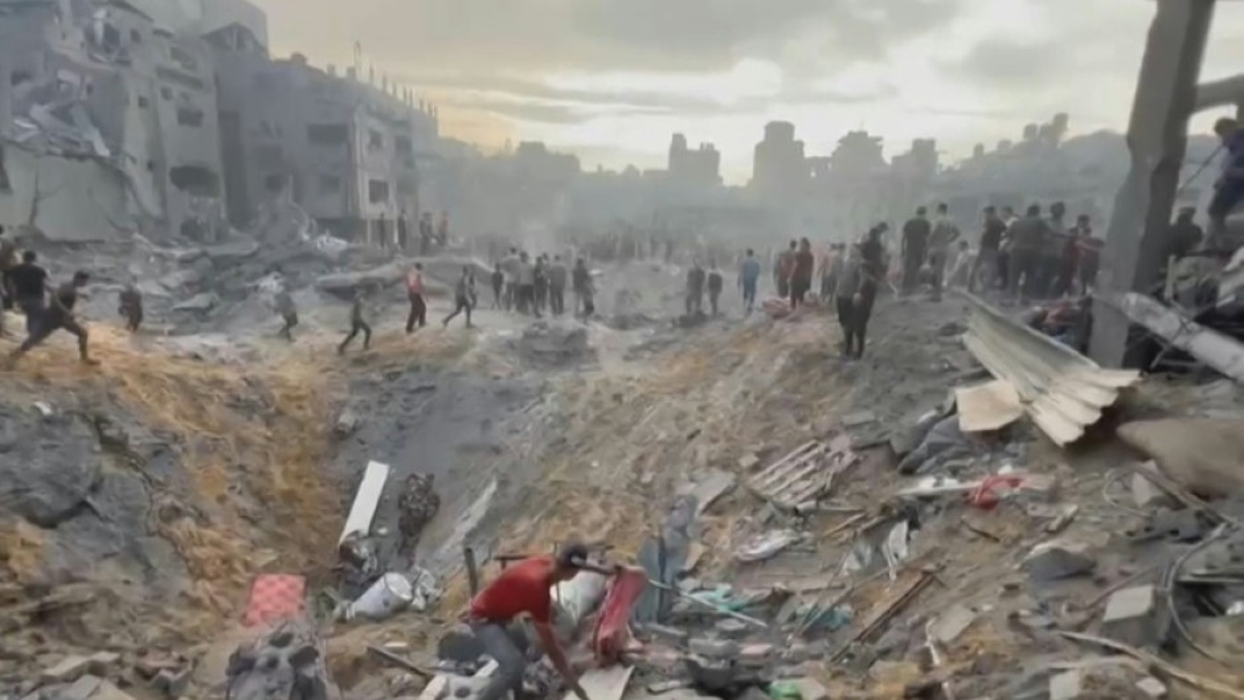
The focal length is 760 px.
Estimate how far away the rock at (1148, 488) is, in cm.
497.3
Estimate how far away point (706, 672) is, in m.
4.371
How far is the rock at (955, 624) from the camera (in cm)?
447.3
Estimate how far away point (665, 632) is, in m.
5.398
